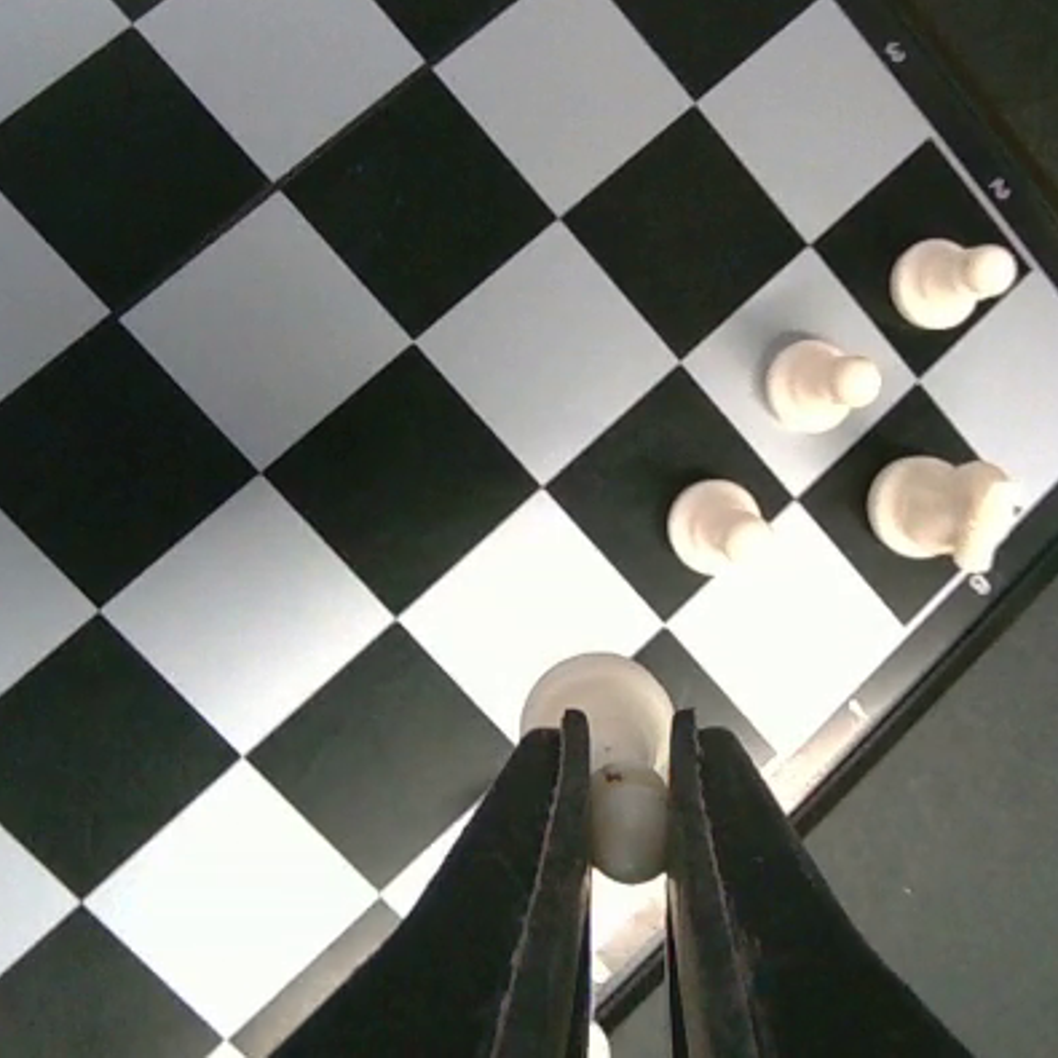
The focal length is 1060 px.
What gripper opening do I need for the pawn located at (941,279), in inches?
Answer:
0.6 in.
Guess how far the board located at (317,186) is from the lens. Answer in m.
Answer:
0.166 m.
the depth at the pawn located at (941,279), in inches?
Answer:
7.1 in.
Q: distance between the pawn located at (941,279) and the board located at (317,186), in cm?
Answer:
10.5 cm.
